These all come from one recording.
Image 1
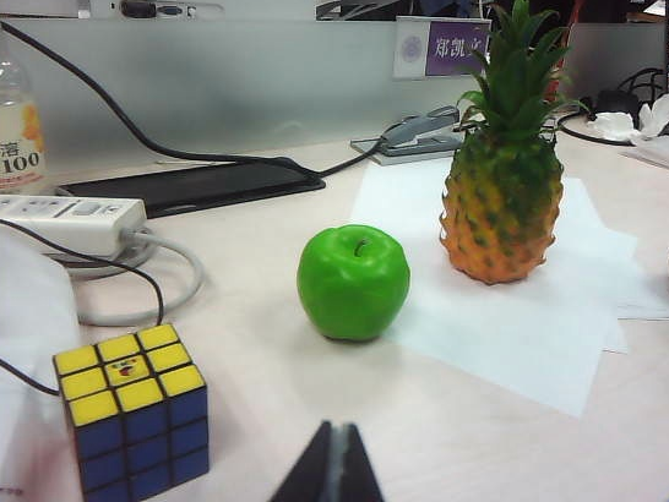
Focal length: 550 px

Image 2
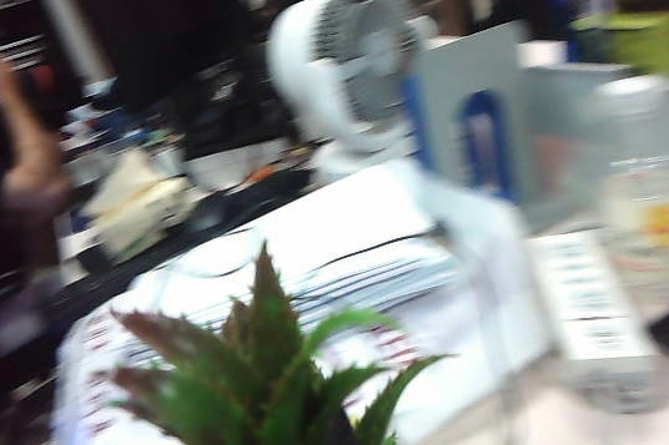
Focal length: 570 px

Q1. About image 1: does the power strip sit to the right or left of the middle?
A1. left

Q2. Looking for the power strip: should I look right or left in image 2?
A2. right

